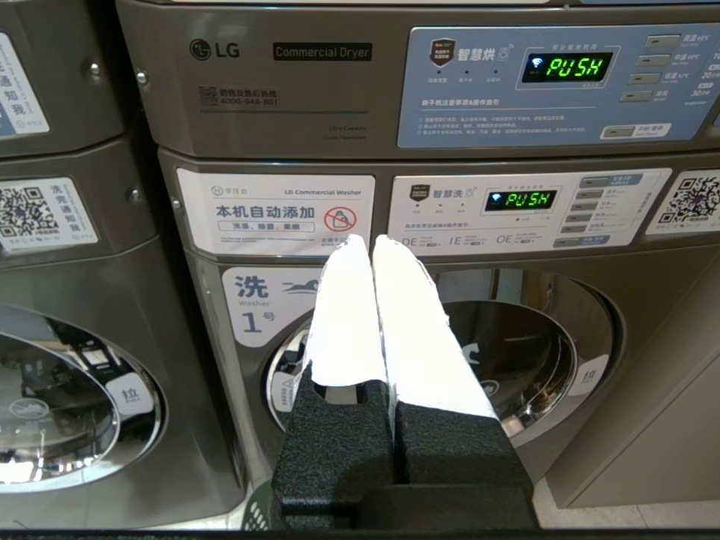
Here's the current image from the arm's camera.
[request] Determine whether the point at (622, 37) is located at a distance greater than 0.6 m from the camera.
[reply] Nope
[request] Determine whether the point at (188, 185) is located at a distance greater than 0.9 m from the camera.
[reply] Nope
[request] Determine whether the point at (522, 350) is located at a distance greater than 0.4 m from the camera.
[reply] Yep
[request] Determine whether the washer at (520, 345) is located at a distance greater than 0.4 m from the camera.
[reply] Yep
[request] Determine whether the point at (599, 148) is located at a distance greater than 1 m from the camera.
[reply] Nope
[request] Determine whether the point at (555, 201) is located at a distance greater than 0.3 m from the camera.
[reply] Yep
